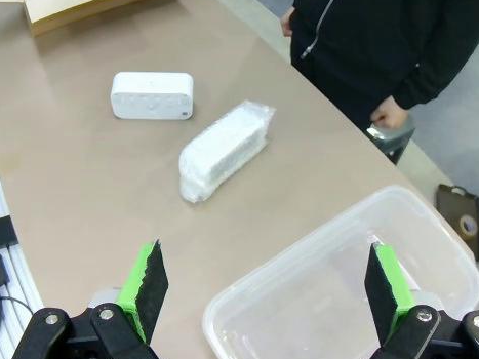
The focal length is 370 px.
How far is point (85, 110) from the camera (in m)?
0.63
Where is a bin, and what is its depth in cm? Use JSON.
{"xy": [430, 240], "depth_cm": 46.2}
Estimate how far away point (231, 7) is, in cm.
242.6
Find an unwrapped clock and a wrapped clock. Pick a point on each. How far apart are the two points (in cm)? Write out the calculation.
Unwrapped clock: pixel (151, 94), depth ≈ 57.9 cm
Wrapped clock: pixel (222, 151), depth ≈ 51.2 cm
Difference across the image ≈ 14.7 cm
Depth difference = 57.9 − 51.2 = 6.7 cm
Distance = √(difference across the image² + depth difference²) = √(14.7² + 6.7²) = 16.2 cm
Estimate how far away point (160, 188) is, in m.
0.55
